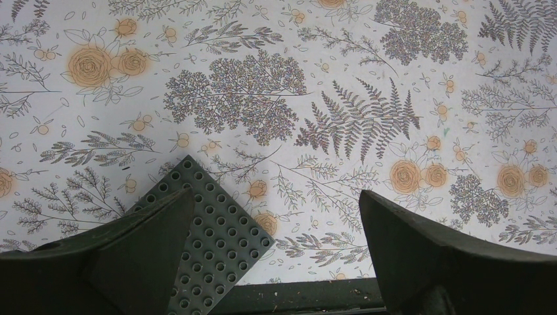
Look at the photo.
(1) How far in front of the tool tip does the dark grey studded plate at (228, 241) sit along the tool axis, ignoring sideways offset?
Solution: 4.0 cm
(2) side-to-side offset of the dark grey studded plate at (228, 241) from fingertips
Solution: left 5.0 cm
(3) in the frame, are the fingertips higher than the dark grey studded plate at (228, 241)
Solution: yes
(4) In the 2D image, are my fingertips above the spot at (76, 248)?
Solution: yes
